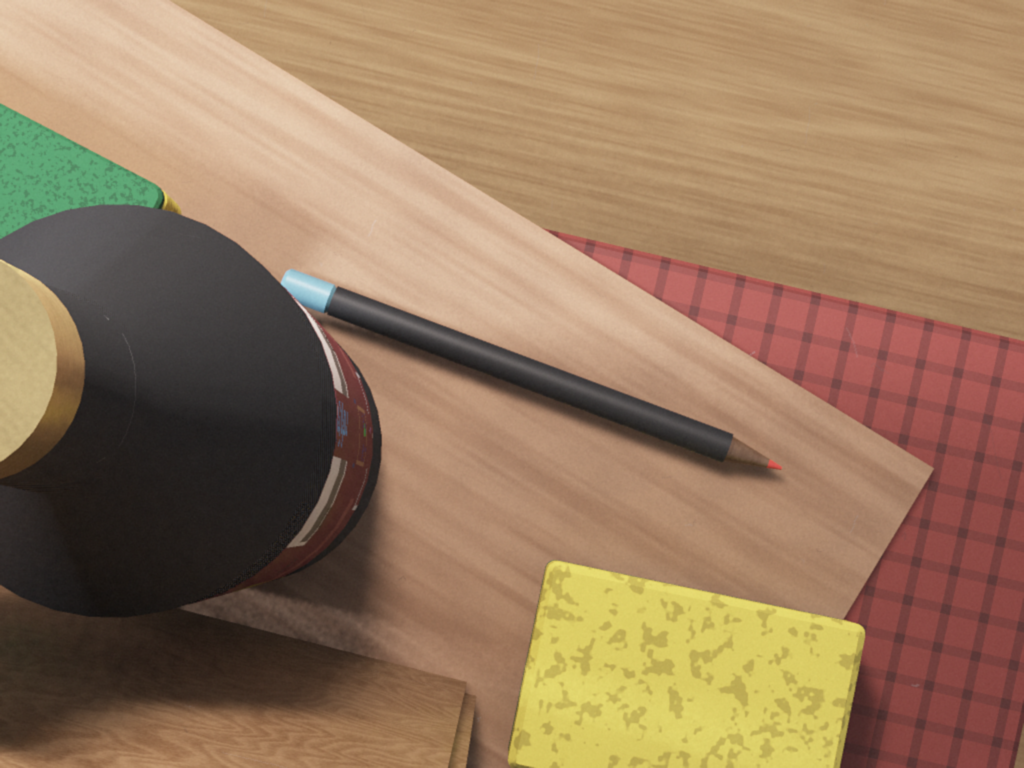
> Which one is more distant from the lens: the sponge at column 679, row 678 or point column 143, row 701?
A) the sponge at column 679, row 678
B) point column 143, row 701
A) the sponge at column 679, row 678
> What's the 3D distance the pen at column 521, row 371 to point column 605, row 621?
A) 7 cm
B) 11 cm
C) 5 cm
A) 7 cm
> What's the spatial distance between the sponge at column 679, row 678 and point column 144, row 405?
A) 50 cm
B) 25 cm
B) 25 cm
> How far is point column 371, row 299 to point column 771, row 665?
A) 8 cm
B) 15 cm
B) 15 cm
